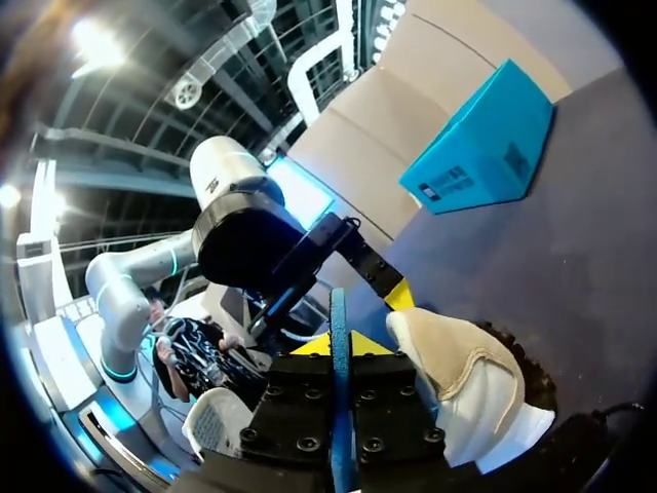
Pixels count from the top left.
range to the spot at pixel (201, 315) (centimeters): 240.0
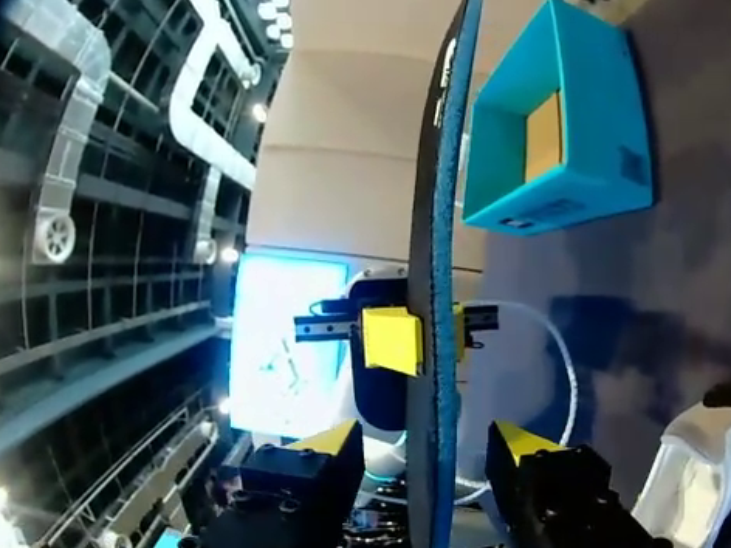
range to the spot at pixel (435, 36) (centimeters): 172.8
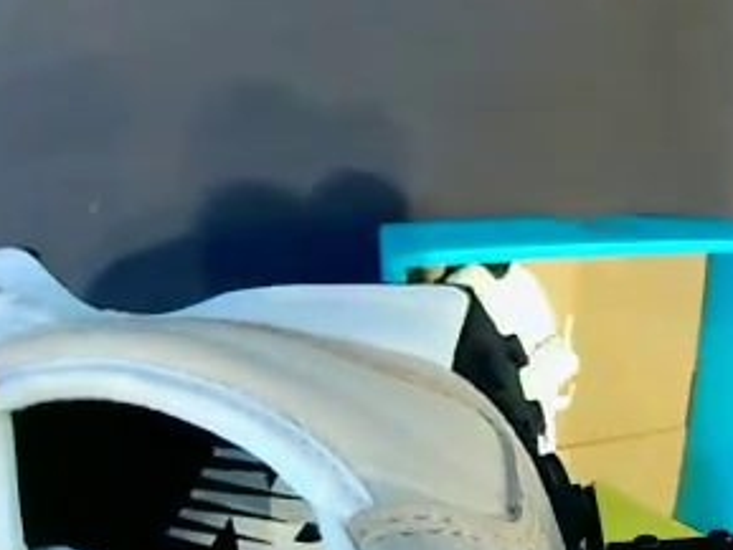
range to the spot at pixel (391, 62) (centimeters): 38.5
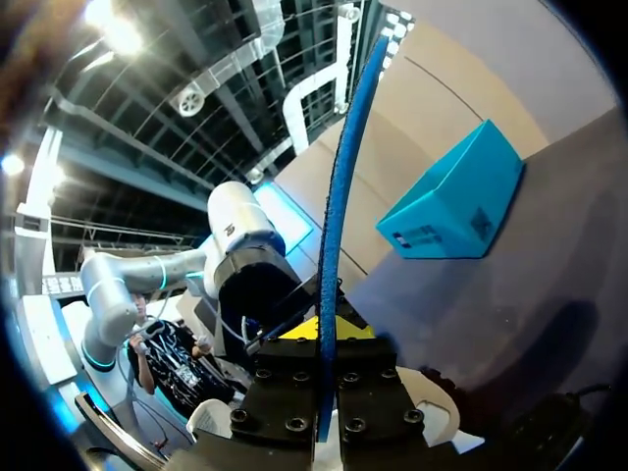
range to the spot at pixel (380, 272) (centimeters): 73.7
